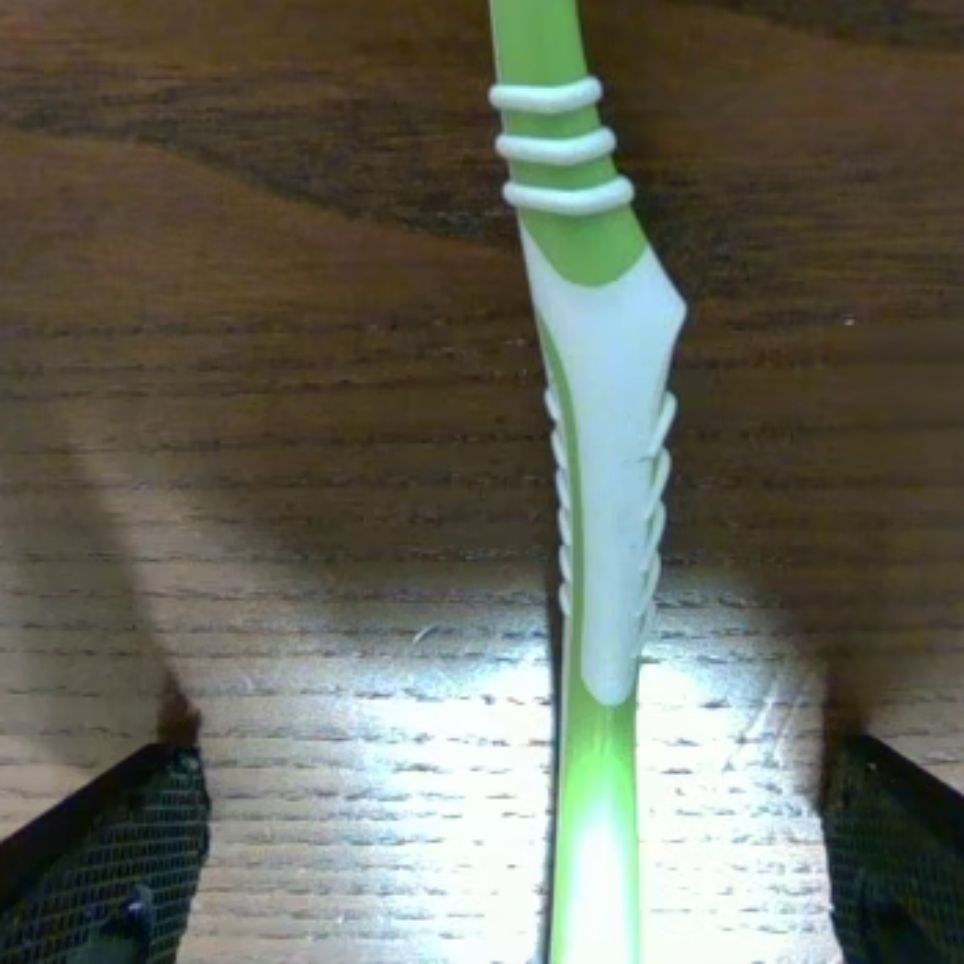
1. Is the fingertip distance to the green toothbrush shorter than 33 millimeters? Write 1 for yes and 0 for no.
0
